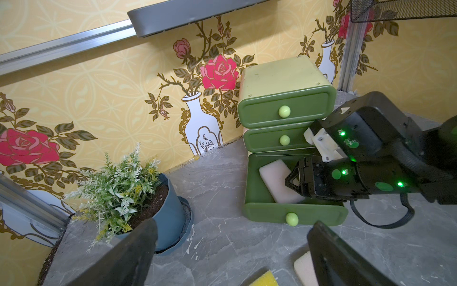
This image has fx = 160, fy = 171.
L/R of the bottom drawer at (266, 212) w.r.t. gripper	right
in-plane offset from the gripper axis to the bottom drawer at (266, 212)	7.0 cm to the right; 16.9 cm down
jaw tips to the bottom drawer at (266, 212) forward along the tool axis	15.1 cm
